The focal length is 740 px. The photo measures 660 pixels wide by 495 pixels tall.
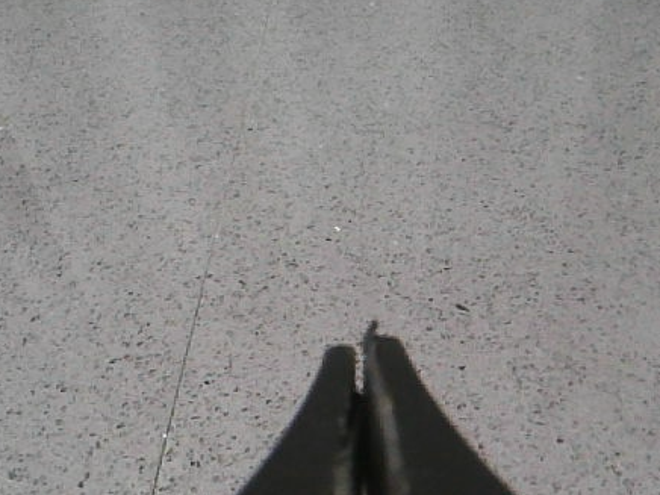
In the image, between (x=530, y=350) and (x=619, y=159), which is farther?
(x=619, y=159)

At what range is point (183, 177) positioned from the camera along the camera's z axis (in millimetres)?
426

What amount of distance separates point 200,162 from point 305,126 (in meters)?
0.068

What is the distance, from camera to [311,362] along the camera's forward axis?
12.89 inches

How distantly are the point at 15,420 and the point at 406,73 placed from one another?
0.313m

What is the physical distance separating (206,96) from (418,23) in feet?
0.556

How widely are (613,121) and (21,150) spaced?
0.356 m

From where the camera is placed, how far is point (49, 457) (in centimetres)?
30.4

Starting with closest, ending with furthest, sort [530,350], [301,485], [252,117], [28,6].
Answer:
1. [301,485]
2. [530,350]
3. [252,117]
4. [28,6]

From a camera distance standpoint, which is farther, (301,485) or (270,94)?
(270,94)

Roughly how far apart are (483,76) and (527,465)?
0.914 feet

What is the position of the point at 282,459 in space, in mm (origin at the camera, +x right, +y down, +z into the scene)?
(-5, 23, 83)

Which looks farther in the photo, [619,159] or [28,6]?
[28,6]

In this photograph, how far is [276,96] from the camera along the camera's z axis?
0.483 m

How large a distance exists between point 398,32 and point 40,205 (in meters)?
0.274

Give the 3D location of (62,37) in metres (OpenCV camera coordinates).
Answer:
(-0.201, -0.158, 0.559)

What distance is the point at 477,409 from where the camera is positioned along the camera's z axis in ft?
1.000

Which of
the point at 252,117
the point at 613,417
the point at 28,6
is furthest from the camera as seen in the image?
the point at 28,6

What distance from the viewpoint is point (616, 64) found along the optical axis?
0.484 metres

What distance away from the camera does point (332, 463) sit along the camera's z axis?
81 mm

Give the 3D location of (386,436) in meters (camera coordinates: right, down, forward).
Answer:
(0.007, 0.021, 0.087)

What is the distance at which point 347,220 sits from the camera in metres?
0.391

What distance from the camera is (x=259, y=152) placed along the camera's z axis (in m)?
0.439
